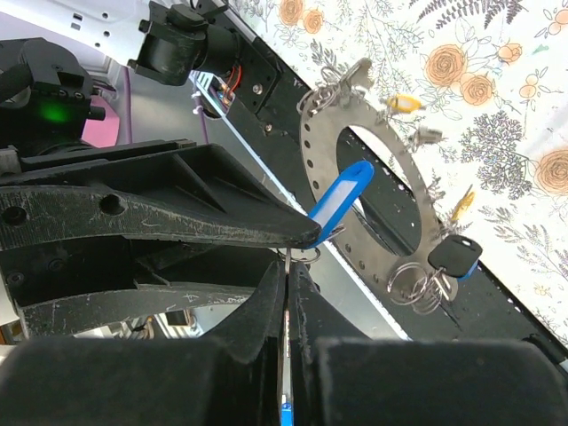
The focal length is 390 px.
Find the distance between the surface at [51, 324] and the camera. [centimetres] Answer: It's 15.7 cm away.
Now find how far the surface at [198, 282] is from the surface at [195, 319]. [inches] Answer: My estimate is 23.8 in.
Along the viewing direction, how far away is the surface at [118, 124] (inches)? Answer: I'd estimate 31.4 in.
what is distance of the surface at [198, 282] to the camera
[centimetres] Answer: Depth: 16.2 cm.
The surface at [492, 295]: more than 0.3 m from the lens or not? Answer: yes
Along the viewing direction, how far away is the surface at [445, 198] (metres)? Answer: Around 0.398 m.
